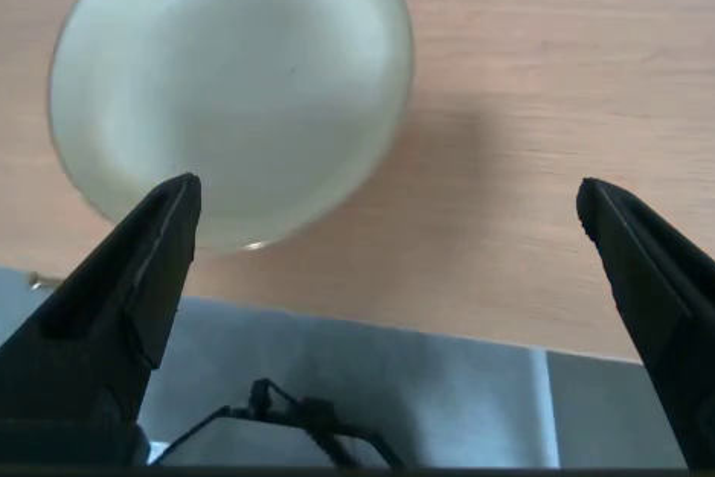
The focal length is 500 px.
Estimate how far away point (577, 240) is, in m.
0.190
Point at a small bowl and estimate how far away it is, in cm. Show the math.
Location: (230, 75)
Edges: (51, 90), (409, 90)
Apparent span = 409 − 51 = 358 px
Actual span ≈ 14.9 cm
Depth = focal length × actual span ÷ apparent span = 500 × 14.9 ÷ 358 = 20.8 cm
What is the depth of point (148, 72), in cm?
22.7
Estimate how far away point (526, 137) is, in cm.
20.5
